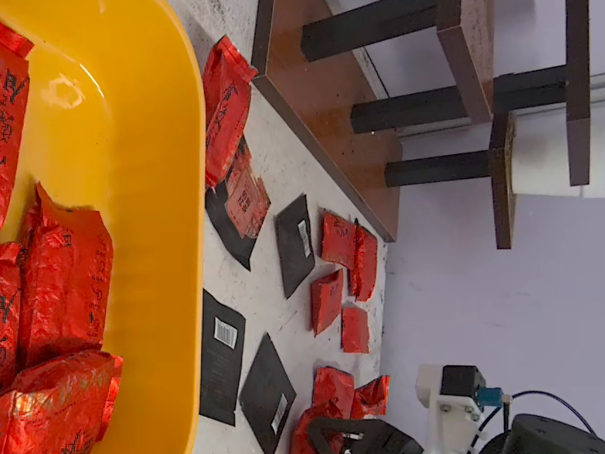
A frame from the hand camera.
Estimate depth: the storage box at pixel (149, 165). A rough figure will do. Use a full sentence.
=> The storage box at pixel (149, 165) has a depth from the camera of 30 cm.
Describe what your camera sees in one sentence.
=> A yellow container holding red foil packets sits beside a pale surface scattered with more red packets and flat black packets, with brown shelving and a pale purple wall beyond.
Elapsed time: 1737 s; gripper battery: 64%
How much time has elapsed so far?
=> The elapsed time is 1737 s.
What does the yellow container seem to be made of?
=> Smooth, shiny plastic.
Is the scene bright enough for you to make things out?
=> Yes, it's well lit.
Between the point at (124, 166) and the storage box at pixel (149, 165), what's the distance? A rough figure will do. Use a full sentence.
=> The point at (124, 166) and the storage box at pixel (149, 165) sit about 2 cm from each other.
